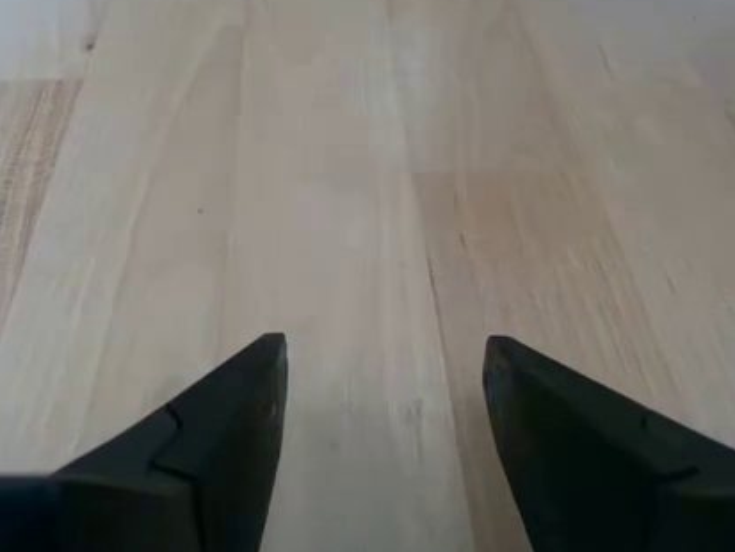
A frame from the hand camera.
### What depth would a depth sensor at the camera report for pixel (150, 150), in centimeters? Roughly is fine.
The picture puts pixel (150, 150) at a depth of 15 cm.

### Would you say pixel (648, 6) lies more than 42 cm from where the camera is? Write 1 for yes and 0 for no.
0

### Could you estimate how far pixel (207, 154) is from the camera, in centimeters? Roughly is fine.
The distance from the camera to pixel (207, 154) is 15 cm.

